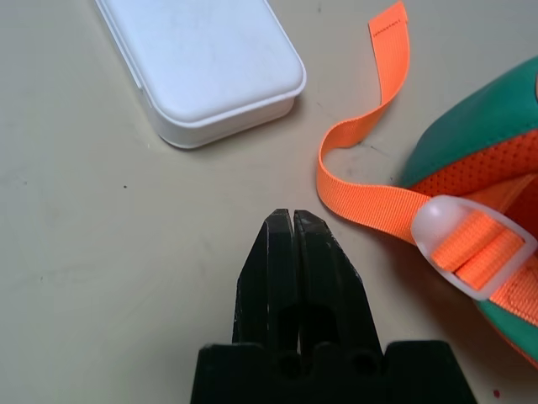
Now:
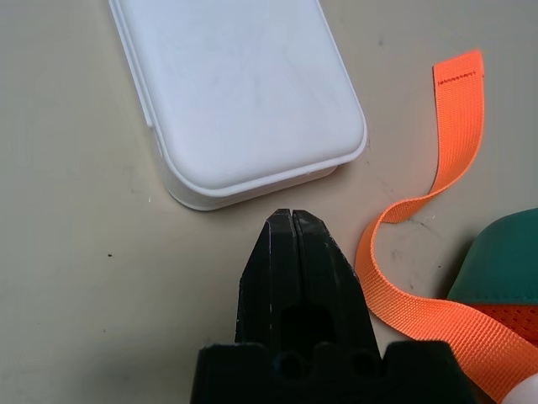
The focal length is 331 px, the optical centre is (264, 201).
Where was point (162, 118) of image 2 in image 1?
[147, 79]
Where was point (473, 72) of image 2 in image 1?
[398, 20]
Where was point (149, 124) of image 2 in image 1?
[139, 87]
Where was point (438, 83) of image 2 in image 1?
[373, 35]
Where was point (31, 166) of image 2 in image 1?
[58, 128]
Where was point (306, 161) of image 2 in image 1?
[260, 99]
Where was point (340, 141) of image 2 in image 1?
[285, 82]
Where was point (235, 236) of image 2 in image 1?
[216, 165]
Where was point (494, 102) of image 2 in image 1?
[426, 44]
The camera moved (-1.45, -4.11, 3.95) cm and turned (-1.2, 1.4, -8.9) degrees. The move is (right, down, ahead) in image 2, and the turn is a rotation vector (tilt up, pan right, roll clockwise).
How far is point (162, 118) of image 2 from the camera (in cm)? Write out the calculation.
Same point in image 1: (147, 79)
Lens distortion: small
With the camera's turn undone = (147, 79) rotated by (1.2, -1.4, 8.9) degrees = (158, 52)
Shift in y = 52 - 118 = -66 px
Pixels from centre = 52 - 201 = -149 px
Depth = (focal length × move down - pixels from centre × move ahead) / shift = (331 × (-4.11) - (-149) × 3.95) / (-66) = (-1360.41 - (-588.55)) / (-66) = -771.86 / (-66) = 11.7 cm
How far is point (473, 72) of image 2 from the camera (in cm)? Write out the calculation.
Same point in image 1: (398, 20)
Lens distortion: small
With the camera's turn undone = (398, 20) rotated by (1.2, -1.4, 8.9) degrees = (417, 35)
Shift in x = 417 - 473 = -56 px
Pixels from centre = 417 - 264 = 153 px
Depth = (focal length × move right - pixels from centre × move ahead) / shift = (331 × (-1.45) - 153 × 3.95) / (-56) = (-479.95 - 604.35) / (-56) = -1084.3 / (-56) = 19.4 cm
